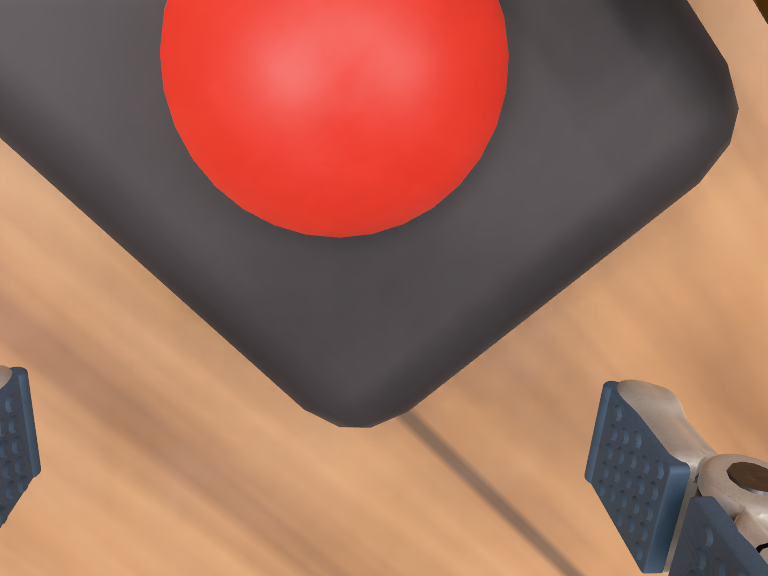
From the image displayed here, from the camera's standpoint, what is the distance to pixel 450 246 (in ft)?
0.421

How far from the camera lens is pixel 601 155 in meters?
0.124

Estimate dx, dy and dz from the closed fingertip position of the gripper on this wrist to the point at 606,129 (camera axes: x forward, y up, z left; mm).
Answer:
(-15, 53, -50)

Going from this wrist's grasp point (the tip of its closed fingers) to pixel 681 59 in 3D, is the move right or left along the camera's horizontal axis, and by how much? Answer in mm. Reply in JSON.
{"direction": "right", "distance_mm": 62}

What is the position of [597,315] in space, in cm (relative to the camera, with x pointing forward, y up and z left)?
(18.7, -0.7, -5.6)

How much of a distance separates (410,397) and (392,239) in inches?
1.41

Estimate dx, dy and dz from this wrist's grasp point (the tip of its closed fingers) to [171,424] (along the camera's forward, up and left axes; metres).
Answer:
(0.053, -0.011, 0.045)

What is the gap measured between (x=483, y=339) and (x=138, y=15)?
3.30 inches

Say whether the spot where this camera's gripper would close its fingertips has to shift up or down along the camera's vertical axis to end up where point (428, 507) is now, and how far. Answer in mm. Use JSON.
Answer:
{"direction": "down", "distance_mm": 38}

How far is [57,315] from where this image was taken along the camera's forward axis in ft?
0.578

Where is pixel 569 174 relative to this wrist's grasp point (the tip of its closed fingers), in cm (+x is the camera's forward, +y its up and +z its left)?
(-1.2, 4.6, -4.4)

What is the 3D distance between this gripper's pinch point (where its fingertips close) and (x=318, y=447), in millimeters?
62

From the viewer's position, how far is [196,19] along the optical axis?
96 millimetres

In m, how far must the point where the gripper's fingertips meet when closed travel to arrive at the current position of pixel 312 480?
0.070

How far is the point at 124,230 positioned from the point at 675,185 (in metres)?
0.100

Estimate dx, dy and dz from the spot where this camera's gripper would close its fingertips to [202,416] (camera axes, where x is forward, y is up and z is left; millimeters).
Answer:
(53, -9, 37)

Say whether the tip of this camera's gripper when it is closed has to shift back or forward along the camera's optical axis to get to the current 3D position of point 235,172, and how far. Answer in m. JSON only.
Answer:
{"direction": "back", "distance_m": 0.034}

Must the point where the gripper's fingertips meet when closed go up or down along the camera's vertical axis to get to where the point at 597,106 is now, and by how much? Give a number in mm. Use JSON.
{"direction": "up", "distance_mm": 57}

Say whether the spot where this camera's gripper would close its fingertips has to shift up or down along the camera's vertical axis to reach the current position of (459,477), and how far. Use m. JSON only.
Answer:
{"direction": "down", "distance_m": 0.029}

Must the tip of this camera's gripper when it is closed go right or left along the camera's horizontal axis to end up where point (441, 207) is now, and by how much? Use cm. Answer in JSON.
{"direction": "right", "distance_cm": 2.2}
